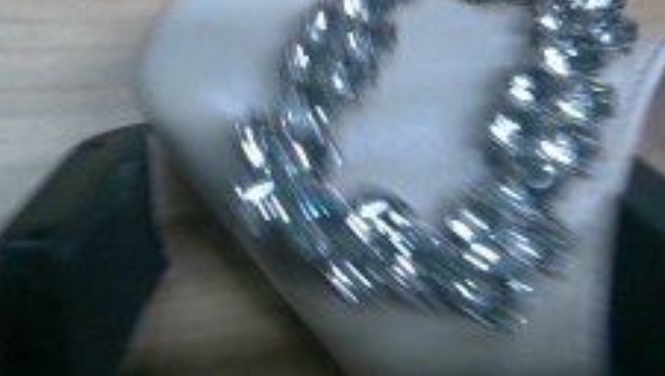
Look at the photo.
In terms of depth, which comes first from the camera: point <45, 121> or point <322, 118>? Answer: point <322, 118>
Roughly how far is point <428, 95> from point <322, 118> in the actual scene? In m, please. Answer: 0.015 metres
Do you think point <13, 242> or point <175, 239> is closer to the camera? Answer: point <13, 242>
How far does point <428, 95> lie from the point of view of this shot? In m, please. Answer: 0.086 metres
Between point <254, 130> and point <175, 239>, how far is it? In m, please. Answer: 0.038 metres
What depth does the camera see point <551, 136> at? In m, please. Answer: 0.082 metres
Give me the depth of point <254, 130>. In m, please. Answer: 0.082 metres
